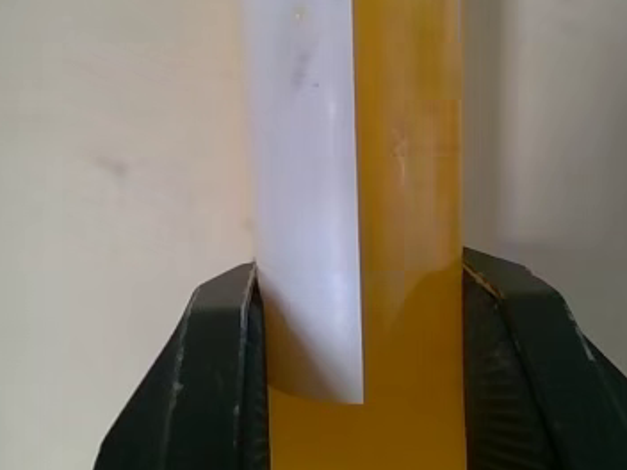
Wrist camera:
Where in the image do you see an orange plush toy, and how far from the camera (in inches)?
Not visible
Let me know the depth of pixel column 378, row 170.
3.0 inches
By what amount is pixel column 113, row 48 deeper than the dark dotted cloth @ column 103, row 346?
Dark dotted cloth not visible
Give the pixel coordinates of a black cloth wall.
Black cloth wall not visible
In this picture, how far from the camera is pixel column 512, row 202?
4.2 inches
